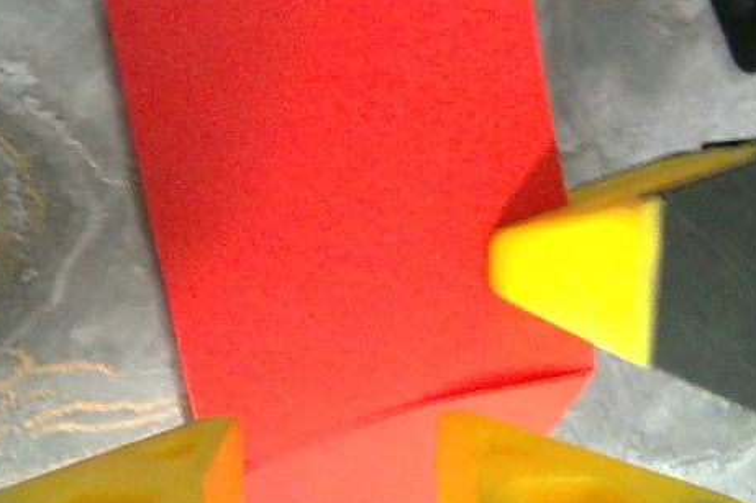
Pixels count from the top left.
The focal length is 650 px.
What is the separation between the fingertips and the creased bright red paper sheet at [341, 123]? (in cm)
roughly 7 centimetres
